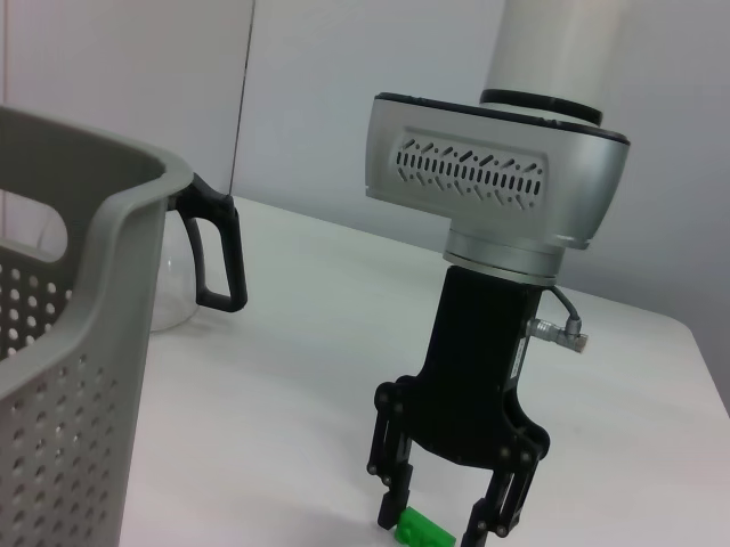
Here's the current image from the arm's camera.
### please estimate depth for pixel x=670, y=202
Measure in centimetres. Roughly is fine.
83 cm

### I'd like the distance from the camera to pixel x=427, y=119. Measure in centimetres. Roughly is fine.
29 cm

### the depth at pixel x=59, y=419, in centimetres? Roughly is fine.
22 cm

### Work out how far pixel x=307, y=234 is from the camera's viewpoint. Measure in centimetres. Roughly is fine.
82 cm

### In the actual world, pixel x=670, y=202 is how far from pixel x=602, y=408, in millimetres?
371 mm

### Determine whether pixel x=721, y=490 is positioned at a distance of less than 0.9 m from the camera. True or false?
true

